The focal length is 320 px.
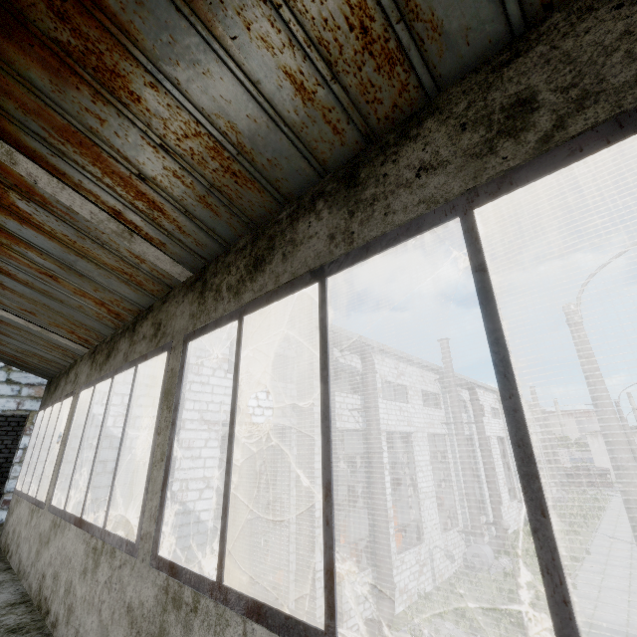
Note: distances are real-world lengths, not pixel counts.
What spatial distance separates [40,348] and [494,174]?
669cm

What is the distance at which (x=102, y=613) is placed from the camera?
7.41 ft

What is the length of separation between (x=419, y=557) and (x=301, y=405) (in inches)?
422

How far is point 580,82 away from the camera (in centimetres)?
101

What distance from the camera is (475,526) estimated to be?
17.7m

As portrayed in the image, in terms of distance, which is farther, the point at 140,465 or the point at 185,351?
the point at 140,465

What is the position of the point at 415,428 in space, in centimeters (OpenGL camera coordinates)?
(543, -616, -1783)

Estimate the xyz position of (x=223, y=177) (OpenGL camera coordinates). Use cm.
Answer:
(-59, 87, -197)

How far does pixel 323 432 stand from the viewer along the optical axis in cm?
134

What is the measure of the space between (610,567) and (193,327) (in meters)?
25.8

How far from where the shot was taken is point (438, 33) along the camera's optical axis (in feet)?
4.12

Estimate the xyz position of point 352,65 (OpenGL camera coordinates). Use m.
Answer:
(0.15, 1.11, -1.39)

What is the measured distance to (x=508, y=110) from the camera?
115 centimetres

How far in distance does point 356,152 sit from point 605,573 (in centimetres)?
2483

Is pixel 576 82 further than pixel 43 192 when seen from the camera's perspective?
No

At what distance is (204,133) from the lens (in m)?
1.77

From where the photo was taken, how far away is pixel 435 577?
15336mm

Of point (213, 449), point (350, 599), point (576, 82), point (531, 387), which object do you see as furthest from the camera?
point (531, 387)

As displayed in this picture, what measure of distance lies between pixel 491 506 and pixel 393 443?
27.3m

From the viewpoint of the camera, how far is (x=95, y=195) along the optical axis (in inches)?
90.1

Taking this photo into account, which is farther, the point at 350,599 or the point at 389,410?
the point at 389,410

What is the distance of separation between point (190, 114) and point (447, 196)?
141 cm

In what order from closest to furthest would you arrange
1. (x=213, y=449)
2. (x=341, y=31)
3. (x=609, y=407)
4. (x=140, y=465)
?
(x=341, y=31)
(x=609, y=407)
(x=140, y=465)
(x=213, y=449)
